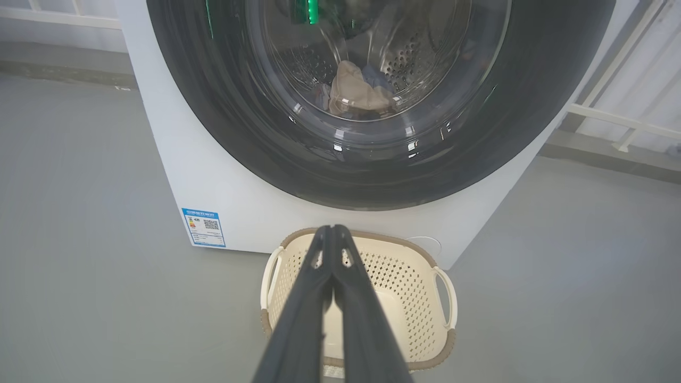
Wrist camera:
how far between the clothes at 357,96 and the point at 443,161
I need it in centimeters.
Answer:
Just about 19.1cm.
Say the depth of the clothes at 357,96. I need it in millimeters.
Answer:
Estimated at 448mm.
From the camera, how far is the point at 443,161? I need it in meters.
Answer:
Estimated at 0.350m.
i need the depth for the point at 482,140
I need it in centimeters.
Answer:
Approximately 32.3cm.
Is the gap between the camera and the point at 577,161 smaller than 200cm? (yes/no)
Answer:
Yes
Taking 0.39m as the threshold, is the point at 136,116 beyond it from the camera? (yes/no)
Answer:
Yes
